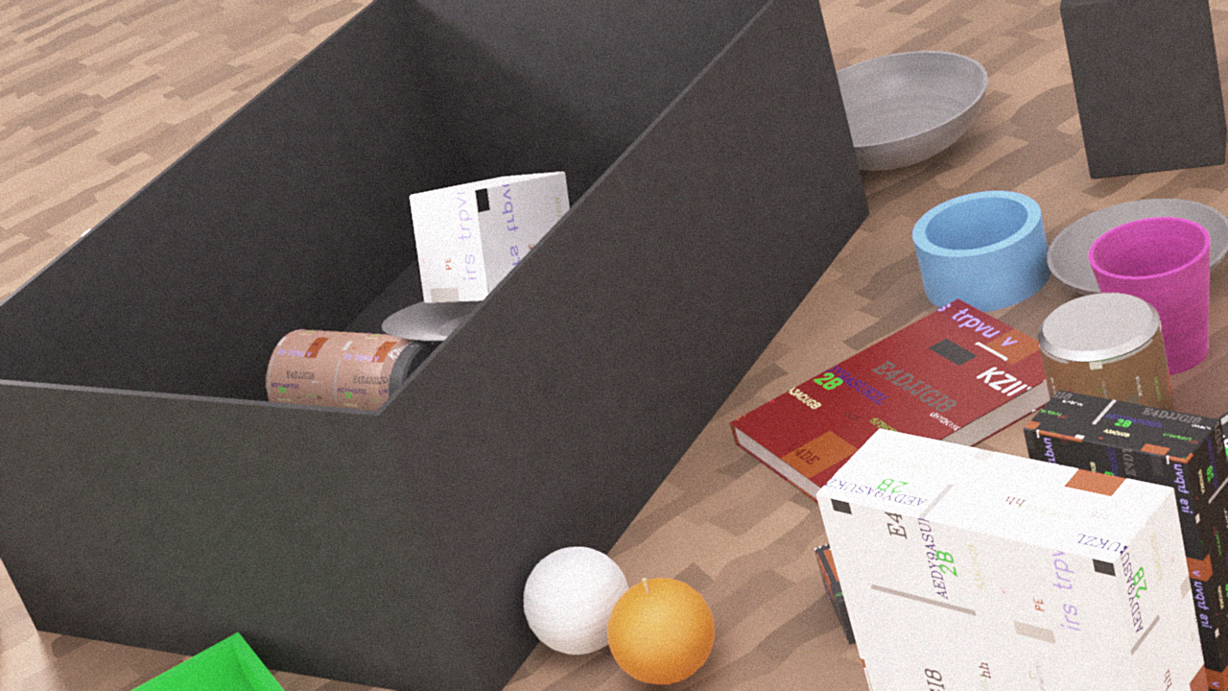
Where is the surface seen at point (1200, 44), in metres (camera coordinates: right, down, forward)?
(0.437, -0.224, 1.653)

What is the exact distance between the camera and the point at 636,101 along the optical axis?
183.4 centimetres

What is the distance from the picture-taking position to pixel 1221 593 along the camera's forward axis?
1160 millimetres

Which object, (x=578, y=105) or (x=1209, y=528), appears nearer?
(x=1209, y=528)

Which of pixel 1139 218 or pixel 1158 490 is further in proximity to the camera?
pixel 1139 218

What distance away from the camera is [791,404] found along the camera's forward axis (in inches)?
60.66

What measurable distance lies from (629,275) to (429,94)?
0.512 meters

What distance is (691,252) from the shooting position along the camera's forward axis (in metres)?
1.554

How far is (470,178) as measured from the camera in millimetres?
1976

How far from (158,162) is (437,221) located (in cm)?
69.2

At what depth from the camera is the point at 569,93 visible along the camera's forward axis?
1865 mm

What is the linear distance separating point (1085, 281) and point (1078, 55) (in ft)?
0.633

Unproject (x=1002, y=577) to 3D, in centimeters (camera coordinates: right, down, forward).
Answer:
(18.2, 10.8, 103.8)

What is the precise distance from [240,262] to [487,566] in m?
0.480

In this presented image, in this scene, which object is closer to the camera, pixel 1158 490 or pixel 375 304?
pixel 1158 490

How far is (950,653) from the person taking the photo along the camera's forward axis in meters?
1.094

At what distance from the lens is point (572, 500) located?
4.730ft
